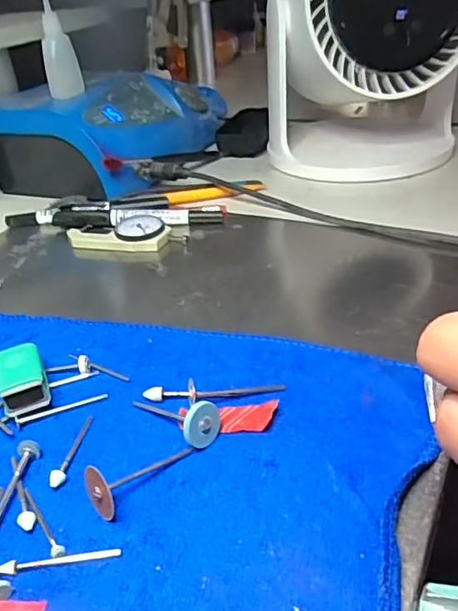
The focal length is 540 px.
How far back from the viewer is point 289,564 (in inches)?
6.86

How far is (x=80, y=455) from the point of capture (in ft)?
0.735

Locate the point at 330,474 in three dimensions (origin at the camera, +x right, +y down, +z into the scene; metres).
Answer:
(0.039, 0.065, 0.204)

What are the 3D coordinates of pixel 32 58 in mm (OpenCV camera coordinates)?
(-199, -247, 556)

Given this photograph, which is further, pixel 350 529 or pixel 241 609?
pixel 350 529

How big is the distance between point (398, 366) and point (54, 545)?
0.567 ft

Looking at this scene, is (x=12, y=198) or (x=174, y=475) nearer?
(x=174, y=475)

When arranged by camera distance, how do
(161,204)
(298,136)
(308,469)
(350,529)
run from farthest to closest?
(298,136) > (161,204) > (308,469) > (350,529)

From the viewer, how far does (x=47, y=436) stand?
0.235 m

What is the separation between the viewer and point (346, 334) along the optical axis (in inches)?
22.22

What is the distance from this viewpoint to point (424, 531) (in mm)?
184

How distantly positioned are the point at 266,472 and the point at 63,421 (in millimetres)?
99

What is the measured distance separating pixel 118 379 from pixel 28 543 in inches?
3.81

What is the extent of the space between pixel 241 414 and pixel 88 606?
10.1 centimetres

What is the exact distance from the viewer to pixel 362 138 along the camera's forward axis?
562 mm

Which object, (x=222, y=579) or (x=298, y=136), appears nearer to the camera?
(x=222, y=579)

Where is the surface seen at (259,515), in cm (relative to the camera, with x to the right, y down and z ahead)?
(1.1, 7.7, 19.1)

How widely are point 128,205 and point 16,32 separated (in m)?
0.225

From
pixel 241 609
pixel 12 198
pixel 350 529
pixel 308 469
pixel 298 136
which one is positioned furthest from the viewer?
pixel 298 136

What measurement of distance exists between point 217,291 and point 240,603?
0.205 meters

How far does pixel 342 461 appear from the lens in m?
0.211

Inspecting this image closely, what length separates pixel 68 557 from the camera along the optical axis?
0.179 meters

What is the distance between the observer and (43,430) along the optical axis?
0.238 metres
